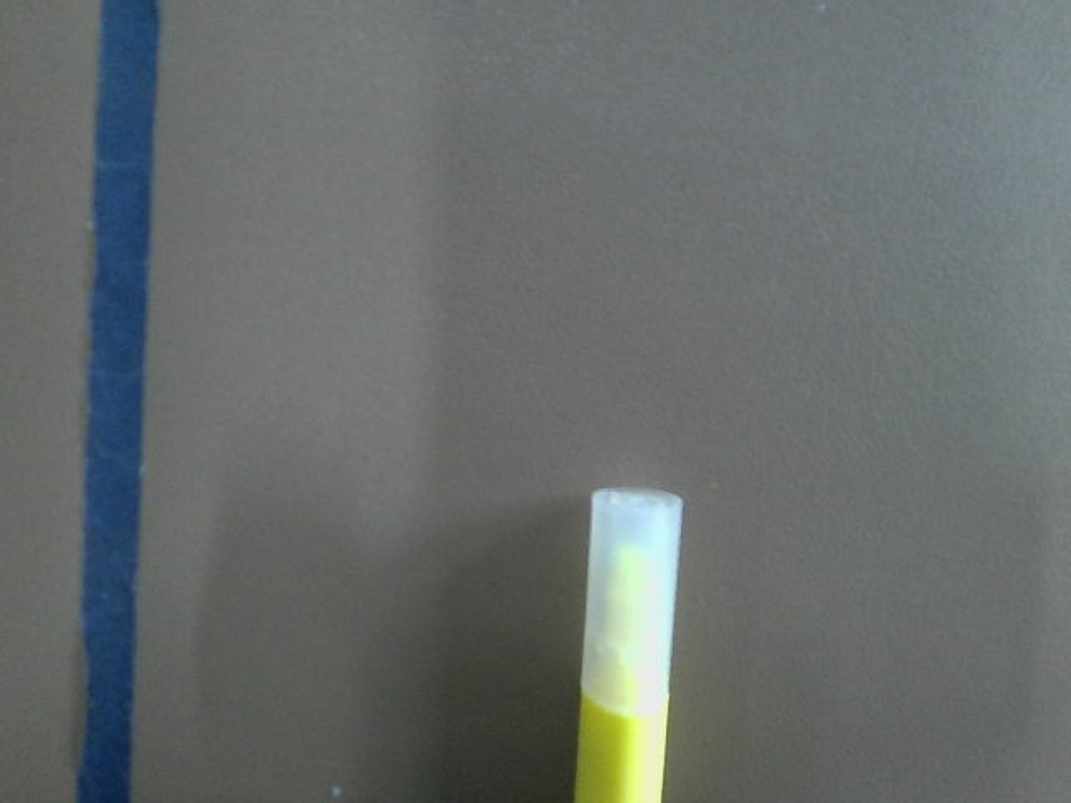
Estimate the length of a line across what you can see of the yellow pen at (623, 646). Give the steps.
True size ≈ 1.5 cm
Opposite edges: (585, 644), (670, 649)
Size in pixels = √((670 - 585)² + (649 - 644)²) = 85 px
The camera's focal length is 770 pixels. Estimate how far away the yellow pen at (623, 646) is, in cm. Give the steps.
Distance from the camera = focal length × true size / size in pixels = 770 × 1.5 / 85 = 13.6 cm
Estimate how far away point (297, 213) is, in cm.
13.5
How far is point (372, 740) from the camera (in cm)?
14.6
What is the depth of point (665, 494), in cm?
14.0
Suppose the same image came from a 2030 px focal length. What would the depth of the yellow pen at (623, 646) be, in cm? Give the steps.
Distance from the camera = focal length × true size / size in pixels = 2030 × 1.5 / 85 = 35.8 cm
